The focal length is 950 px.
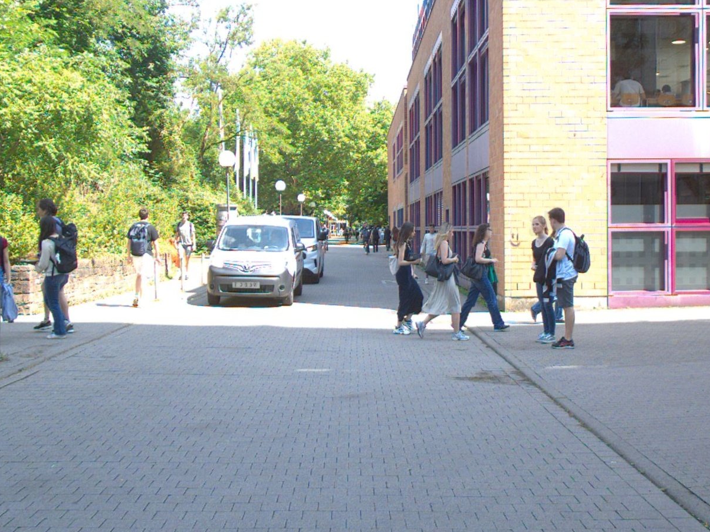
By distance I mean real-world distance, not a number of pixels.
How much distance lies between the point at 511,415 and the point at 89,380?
14.2ft

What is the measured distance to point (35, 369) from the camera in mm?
10479

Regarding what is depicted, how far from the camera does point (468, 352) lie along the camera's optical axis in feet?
40.7

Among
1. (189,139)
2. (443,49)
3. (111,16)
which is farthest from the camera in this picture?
(189,139)

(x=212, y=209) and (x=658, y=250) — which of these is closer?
(x=658, y=250)

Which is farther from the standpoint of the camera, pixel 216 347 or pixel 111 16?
pixel 111 16

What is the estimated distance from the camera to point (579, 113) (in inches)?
710

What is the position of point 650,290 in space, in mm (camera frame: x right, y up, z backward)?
(5731, -450, -18266)

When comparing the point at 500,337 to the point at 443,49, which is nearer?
the point at 500,337

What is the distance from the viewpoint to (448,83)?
94.3 feet

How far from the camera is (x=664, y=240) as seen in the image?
60.1 ft

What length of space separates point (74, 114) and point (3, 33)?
2.03m

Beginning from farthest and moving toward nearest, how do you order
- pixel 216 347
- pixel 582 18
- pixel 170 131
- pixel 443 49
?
pixel 170 131
pixel 443 49
pixel 582 18
pixel 216 347

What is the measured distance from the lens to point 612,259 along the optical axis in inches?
714

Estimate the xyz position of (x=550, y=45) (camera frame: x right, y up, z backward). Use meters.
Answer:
(3.75, 4.03, -17.99)

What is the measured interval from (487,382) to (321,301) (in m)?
11.3

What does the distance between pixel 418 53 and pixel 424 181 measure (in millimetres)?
6424

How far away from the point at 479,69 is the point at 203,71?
29.8m

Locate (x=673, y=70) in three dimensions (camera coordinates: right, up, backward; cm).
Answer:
(1256, 733, -3690)

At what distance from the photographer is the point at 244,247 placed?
21.5 meters

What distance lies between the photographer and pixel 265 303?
65.7ft

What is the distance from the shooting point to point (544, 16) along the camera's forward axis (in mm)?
17940

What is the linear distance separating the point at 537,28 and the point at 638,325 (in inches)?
239
